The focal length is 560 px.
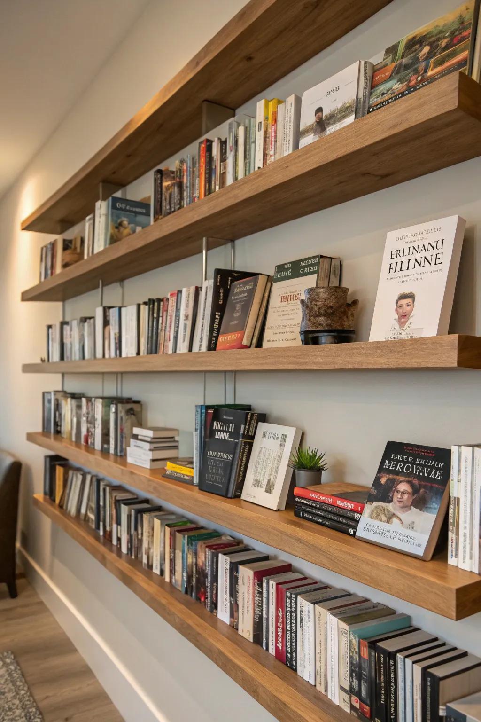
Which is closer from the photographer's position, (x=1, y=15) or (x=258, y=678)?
(x=258, y=678)

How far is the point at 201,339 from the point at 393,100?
0.82 meters

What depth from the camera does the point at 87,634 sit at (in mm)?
2766

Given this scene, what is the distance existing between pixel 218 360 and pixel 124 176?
135 cm

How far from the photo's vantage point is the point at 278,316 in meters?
1.40

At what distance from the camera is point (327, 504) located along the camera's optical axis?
115 centimetres

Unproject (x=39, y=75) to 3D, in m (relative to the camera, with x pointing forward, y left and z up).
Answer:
(2.88, 1.03, 1.46)

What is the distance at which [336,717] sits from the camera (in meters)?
1.08

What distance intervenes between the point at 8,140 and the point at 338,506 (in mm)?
3582

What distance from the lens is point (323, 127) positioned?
120cm

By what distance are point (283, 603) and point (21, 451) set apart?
11.5 feet

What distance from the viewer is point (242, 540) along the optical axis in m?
1.73

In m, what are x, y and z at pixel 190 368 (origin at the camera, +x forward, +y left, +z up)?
(1.56, 0.14, -0.02)

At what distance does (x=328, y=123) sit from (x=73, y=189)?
67.3 inches

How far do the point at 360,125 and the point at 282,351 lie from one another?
1.53 ft

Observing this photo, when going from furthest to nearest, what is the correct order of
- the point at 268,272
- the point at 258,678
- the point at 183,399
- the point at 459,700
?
1. the point at 183,399
2. the point at 268,272
3. the point at 258,678
4. the point at 459,700

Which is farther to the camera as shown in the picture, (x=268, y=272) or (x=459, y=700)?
(x=268, y=272)

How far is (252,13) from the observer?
4.28 feet

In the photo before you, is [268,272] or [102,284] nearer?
[268,272]

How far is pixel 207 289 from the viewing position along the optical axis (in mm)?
1612

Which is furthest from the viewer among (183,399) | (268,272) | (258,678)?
(183,399)

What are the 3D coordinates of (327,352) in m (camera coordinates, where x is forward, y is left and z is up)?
(1.08, -0.17, 0.02)

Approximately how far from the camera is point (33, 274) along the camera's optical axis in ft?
13.1
